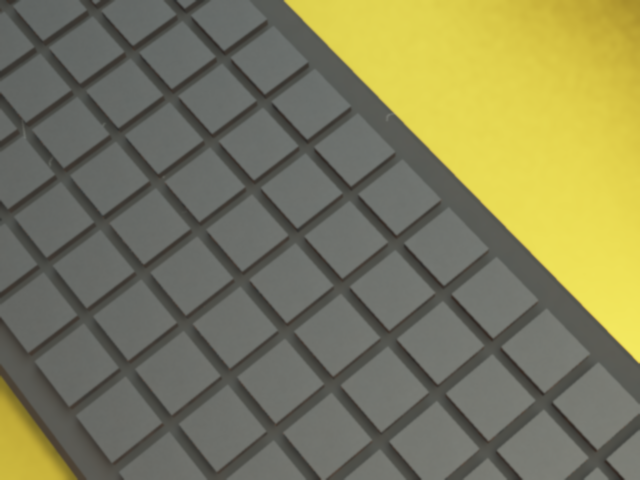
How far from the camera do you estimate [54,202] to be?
1.084 feet

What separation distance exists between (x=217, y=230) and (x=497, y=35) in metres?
0.11

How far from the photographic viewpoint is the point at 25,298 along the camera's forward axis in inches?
12.61

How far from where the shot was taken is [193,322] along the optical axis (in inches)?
12.53

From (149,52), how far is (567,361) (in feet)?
0.48

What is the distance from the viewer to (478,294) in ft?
1.03

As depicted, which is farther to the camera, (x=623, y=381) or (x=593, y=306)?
(x=593, y=306)

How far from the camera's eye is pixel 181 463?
0.988 feet

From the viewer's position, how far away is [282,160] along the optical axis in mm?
332

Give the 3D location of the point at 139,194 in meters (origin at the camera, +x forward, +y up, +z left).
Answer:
(0.333, 0.013, 0.050)

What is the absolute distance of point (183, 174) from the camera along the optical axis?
0.33 m

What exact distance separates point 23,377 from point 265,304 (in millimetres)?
67

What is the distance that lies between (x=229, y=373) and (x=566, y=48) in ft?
0.47

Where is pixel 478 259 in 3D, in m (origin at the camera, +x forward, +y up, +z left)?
(0.319, -0.005, -0.042)

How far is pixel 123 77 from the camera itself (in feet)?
1.13

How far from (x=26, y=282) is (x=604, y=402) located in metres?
0.16

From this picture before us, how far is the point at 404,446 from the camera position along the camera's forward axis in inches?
11.79

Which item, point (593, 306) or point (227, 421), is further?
point (593, 306)

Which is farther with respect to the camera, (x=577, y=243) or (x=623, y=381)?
(x=577, y=243)

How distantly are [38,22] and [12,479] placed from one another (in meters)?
0.13

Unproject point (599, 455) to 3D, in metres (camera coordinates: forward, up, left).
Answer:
(0.299, -0.054, -0.070)
